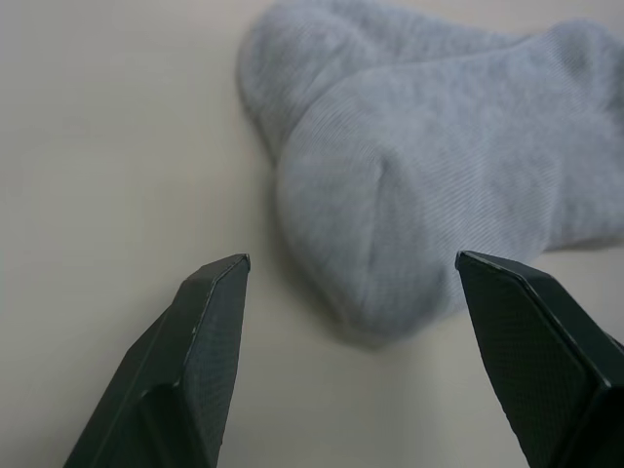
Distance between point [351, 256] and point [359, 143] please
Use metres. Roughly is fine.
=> Roughly 0.03 m
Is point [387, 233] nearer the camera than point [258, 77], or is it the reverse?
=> Point [387, 233]
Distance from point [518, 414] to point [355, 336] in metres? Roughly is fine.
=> Roughly 0.05 m
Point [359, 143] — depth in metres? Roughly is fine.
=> Roughly 0.10 m
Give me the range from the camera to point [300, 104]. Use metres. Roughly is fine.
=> Roughly 0.11 m
